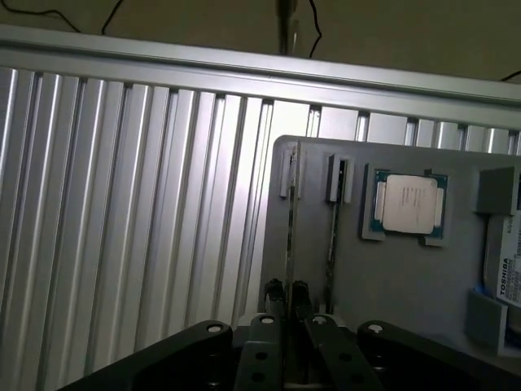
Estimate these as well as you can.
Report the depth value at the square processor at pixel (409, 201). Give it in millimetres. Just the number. 239
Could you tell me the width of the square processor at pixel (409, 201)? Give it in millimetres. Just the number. 52
